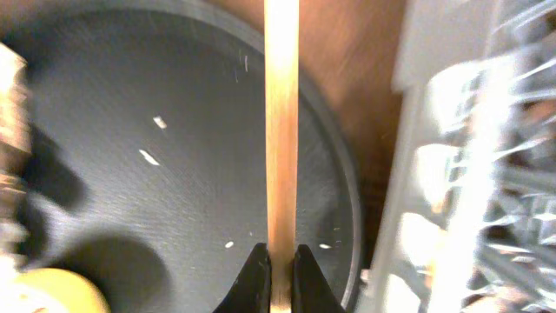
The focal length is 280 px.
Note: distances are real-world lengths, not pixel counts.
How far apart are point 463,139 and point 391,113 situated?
76 mm

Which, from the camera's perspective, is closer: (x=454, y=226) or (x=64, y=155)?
(x=454, y=226)

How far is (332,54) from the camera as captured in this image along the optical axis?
0.21 meters

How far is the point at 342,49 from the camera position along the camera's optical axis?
210mm

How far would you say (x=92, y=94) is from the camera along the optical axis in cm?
22.3

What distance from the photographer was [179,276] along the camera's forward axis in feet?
0.78

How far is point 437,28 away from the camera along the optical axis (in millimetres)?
168

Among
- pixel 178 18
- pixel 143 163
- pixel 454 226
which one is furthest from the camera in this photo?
pixel 143 163

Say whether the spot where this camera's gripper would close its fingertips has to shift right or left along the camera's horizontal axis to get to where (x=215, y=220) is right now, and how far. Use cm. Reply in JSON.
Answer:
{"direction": "left", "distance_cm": 4.8}

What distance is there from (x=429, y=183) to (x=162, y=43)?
0.676ft

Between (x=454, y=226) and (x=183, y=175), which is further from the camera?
(x=183, y=175)

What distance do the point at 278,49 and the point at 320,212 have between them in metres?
0.17

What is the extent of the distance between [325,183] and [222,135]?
8.8cm

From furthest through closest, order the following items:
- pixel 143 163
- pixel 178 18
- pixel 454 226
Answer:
pixel 143 163 → pixel 178 18 → pixel 454 226

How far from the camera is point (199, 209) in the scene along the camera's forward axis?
22.9cm

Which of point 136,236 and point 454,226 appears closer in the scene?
point 454,226

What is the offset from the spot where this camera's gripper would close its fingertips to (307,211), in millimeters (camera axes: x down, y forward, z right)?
(9, 126, 26)

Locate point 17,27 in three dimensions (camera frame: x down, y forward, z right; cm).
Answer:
(-9.6, 21.0, -19.4)

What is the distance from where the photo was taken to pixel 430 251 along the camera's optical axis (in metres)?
0.15

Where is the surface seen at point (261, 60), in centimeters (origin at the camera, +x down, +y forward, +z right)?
(-7.0, 20.9, -1.0)

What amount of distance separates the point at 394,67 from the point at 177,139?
0.571 feet

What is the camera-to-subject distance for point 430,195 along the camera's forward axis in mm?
153

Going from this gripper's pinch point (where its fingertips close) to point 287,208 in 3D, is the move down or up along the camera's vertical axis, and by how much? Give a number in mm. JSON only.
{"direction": "up", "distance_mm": 20}

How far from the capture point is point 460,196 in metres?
0.14

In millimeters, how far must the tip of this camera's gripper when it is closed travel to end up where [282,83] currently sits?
59

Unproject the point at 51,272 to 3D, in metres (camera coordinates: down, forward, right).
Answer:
(0.094, 0.223, -0.179)

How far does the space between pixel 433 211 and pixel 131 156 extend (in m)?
0.22
